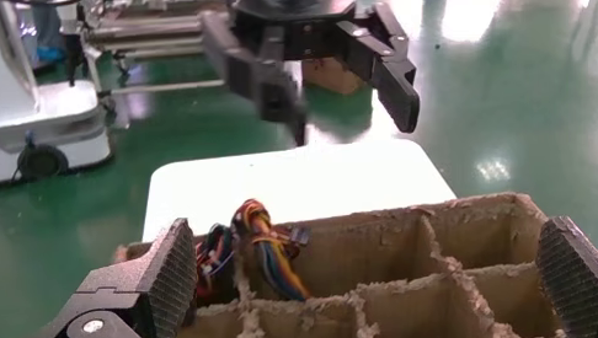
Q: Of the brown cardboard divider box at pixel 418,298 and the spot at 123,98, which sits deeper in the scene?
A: The spot at 123,98.
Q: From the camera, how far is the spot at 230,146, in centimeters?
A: 285.9 cm.
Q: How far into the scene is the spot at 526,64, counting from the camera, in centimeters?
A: 371.3 cm.
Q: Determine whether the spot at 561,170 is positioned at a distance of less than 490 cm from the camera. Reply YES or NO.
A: YES.
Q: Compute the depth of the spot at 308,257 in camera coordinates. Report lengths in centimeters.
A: 52.6 cm.
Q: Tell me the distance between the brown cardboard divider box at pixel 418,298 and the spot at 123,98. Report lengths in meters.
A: 3.229 m.
